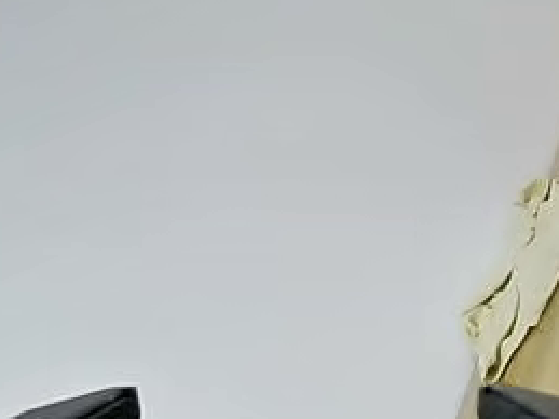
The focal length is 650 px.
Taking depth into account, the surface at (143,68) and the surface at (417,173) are 33.7 cm apart.
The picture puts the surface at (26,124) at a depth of 75.9 cm.
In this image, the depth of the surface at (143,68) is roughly 79.3 cm.
